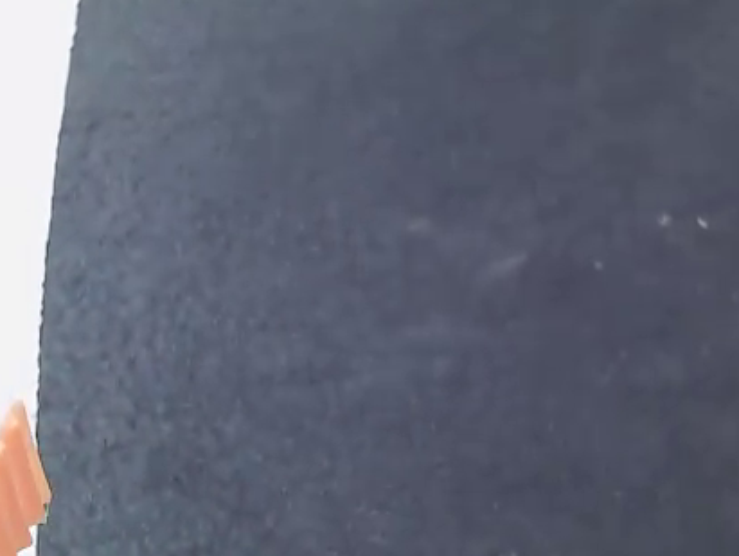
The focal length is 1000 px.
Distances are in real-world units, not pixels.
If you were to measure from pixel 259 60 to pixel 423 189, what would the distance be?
12.7 cm

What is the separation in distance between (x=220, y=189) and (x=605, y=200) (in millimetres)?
179

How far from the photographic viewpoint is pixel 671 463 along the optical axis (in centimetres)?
35.8

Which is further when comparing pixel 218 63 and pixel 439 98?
pixel 218 63

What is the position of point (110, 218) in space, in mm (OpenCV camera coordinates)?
(-128, -29, 475)

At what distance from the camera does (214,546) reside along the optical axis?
380 mm

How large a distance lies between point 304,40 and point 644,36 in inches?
6.88

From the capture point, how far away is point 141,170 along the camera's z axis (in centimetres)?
48.6

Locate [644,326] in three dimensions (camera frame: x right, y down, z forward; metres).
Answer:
(0.110, 0.020, 0.388)

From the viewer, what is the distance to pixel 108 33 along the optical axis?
1.796 feet

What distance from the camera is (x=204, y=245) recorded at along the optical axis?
454 mm

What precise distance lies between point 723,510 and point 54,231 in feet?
1.12

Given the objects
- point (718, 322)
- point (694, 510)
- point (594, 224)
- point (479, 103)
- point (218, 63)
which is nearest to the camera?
point (694, 510)

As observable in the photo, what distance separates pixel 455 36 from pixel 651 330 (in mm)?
187

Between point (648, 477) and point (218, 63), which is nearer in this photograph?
point (648, 477)

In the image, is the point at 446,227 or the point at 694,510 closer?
the point at 694,510

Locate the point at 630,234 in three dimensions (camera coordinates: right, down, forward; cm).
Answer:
(11.0, -1.8, 40.9)

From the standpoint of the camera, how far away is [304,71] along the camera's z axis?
49.5 centimetres

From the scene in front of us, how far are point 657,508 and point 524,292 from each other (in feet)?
0.35

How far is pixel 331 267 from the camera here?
1.420 ft

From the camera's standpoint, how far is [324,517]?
378 millimetres

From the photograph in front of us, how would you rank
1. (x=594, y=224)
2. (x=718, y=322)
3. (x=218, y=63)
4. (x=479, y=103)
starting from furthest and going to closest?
(x=218, y=63)
(x=479, y=103)
(x=594, y=224)
(x=718, y=322)

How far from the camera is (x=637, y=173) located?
0.42 metres
